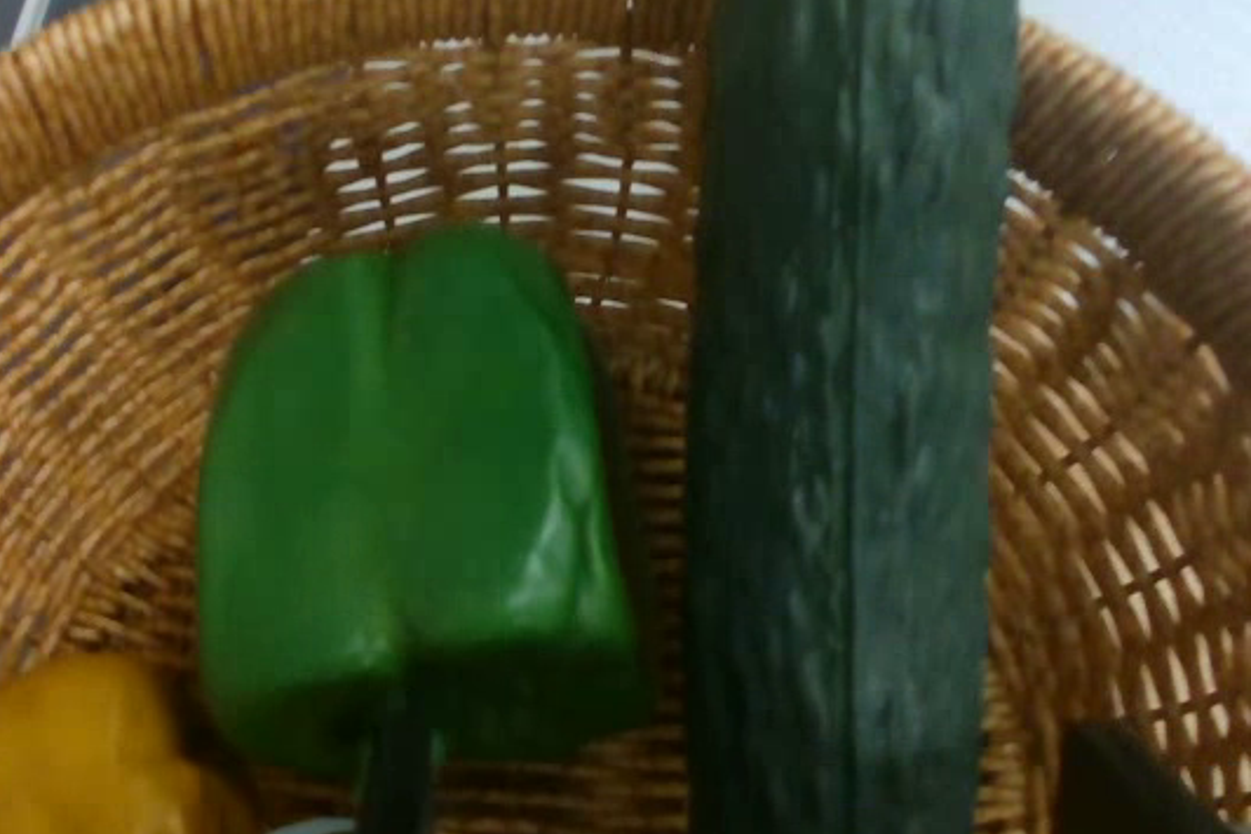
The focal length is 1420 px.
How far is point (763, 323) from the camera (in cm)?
17.7
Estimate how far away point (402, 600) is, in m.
0.191
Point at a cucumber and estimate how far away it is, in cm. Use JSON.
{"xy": [862, 57], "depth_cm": 17.2}
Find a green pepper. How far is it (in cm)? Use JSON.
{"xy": [418, 543], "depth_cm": 19.2}
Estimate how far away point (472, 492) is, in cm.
19.4
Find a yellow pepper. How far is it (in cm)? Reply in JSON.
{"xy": [59, 783], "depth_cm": 20.1}
